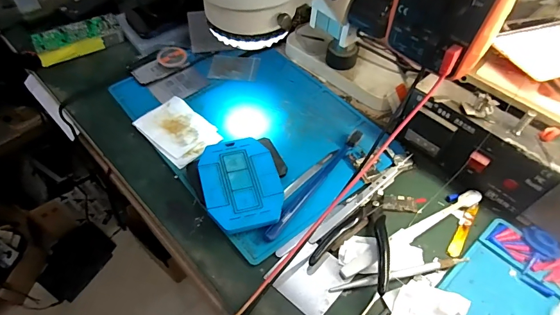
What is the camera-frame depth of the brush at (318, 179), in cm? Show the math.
Opposite edges: (357, 130), (263, 238)
Physical size across the view ≈ 16.7 cm
Apparent size = √((357 - 263)² + (238 - 130)²) = 143 px
Focal length ≈ 360 px
Depth = focal length · physical size / apparent size = 360 · 16.7 / 143 = 42.0 cm
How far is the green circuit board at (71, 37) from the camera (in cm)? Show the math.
Opposite edges: (34, 52), (120, 27)
Physical size across the view ≈ 14.3 cm
Apparent size = √((120 - 34)² + (52 - 27)²) = 90 px
Depth = focal length · physical size / apparent size = 360 · 14.3 / 90 = 57.2 cm
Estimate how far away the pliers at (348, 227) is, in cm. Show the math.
Opposite edges: (381, 196), (381, 297)
Physical size across the view ≈ 10.5 cm
Apparent size = 297 - 196 = 101 px
Depth = focal length · physical size / apparent size = 360 · 10.5 / 101 = 37.4 cm
